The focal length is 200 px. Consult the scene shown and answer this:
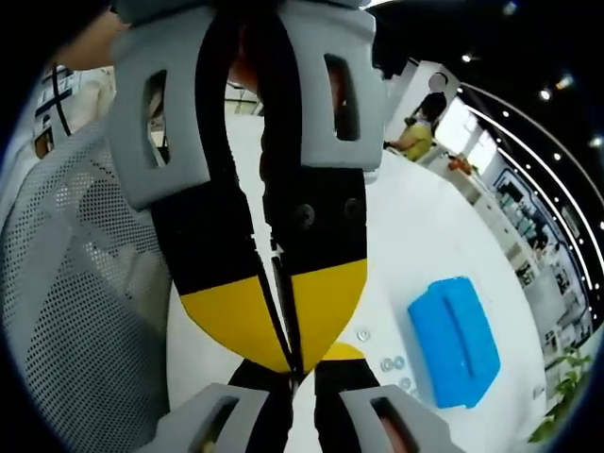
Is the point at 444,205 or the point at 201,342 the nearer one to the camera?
the point at 201,342

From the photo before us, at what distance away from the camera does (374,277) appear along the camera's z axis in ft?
0.790

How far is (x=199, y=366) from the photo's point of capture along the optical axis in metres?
0.121

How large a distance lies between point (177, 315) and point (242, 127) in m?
0.472

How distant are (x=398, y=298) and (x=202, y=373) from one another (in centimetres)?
23.4

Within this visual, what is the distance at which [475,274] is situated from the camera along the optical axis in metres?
0.344

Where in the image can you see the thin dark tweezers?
(287, 304)

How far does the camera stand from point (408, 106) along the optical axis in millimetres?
2926

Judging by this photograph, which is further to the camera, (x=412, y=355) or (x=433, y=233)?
(x=433, y=233)

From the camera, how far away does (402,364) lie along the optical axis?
0.170 metres

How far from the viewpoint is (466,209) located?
0.666m

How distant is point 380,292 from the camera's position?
0.229 m

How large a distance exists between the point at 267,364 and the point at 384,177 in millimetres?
523

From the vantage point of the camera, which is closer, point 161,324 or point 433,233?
point 161,324

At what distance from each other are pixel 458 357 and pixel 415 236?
250 mm

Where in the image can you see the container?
(457, 340)

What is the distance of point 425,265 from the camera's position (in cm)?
29.3

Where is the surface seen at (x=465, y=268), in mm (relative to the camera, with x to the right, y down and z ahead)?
(366, 62, 342)

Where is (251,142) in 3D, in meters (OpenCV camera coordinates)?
(-0.117, -0.219, 0.391)
